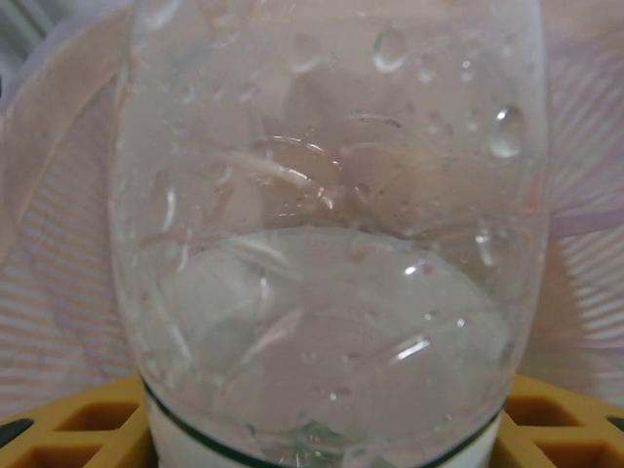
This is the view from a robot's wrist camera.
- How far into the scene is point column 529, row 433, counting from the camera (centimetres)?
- 5.9 centimetres
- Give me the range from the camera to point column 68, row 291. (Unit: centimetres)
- 17.4 centimetres
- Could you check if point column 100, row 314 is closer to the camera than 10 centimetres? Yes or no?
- no
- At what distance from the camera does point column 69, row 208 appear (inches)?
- 6.8 inches
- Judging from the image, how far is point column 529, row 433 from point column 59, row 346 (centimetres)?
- 18.0 centimetres
